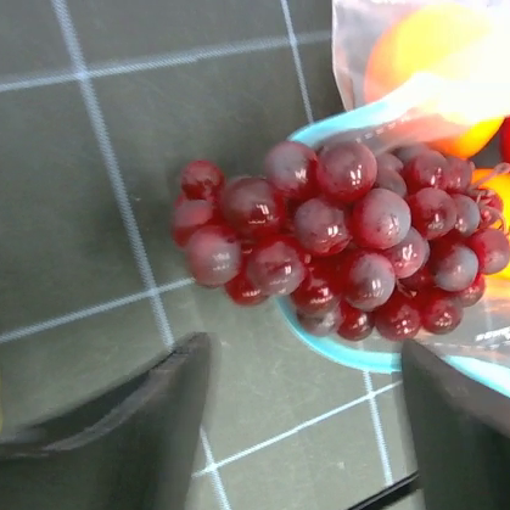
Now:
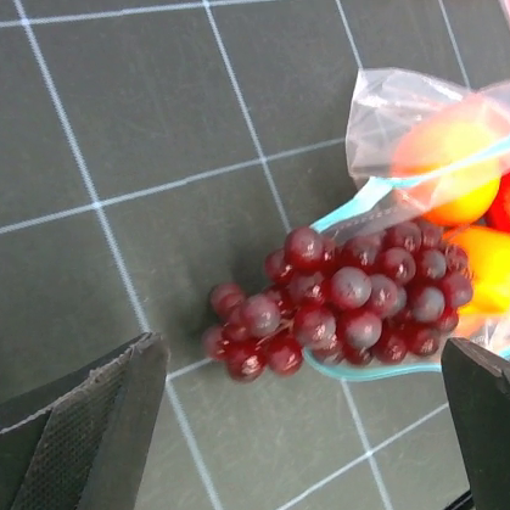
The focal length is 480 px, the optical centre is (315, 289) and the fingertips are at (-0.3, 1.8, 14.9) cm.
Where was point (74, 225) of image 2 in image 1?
[54, 98]
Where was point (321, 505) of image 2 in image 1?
[313, 442]
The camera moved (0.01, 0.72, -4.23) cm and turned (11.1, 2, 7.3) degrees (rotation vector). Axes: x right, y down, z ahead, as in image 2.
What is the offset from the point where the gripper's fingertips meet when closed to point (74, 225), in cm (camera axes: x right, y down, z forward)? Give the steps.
Match in image 1: (54, 98)
Lens distortion: small
Corrected for the turn = (54, 98) rotated by (-11.1, -2, -7.3) degrees = (30, 230)
Parallax in x = 30 - 74 = -44 px
Pixels from centre = 30 - 315 = -285 px
Depth = (focal length · move right - pixels from centre · move ahead) / parallax = (480 · 0.01 - (-285) · (-4.23)) / (-44) = (4.8 - 1205.55) / (-44) = -1200.75 / (-44) = 27.3 cm
Right of the camera = (x - centre x) · depth / focal length = (74 - 315) · 27.3 / 480 = -13.7 cm
Down from the camera = (y - centre y) · depth / focal length = (225 - 289) · 27.3 / 480 = -3.6 cm
From the fingertips = (right, down, depth) - fingertips = (-13.7, -3.6, 27.3) - (-0.3, 1.8, 14.9) = (-13.4, -5.4, 12.4) cm
Between the fingers? no
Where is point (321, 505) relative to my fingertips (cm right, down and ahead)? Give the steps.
Match in image 1: (313, 442)
Lens distortion: small
Corrected for the turn = (313, 442) rotated by (-11.1, -2, -7.3) degrees = (323, 552)
Parallax in y = 552 - 505 = 47 px
Pixels from centre = 552 - 289 = 263 px
Depth = (focal length · move down - pixels from centre · move ahead) / parallax = (480 · 0.72 - 263 · (-4.23)) / 47 = (345.6 - (-1112.49)) / 47 = 1458.09 / 47 = 31.0 cm
Right of the camera = (x - centre x) · depth / focal length = (321 - 315) · 31.0 / 480 = 0.4 cm
Down from the camera = (y - centre y) · depth / focal length = (505 - 289) · 31.0 / 480 = 13.9 cm
From the fingertips = (right, down, depth) - fingertips = (0.4, 13.9, 31.0) - (-0.3, 1.8, 14.9) = (0.7, 12.1, 16.1) cm
Between the fingers? no
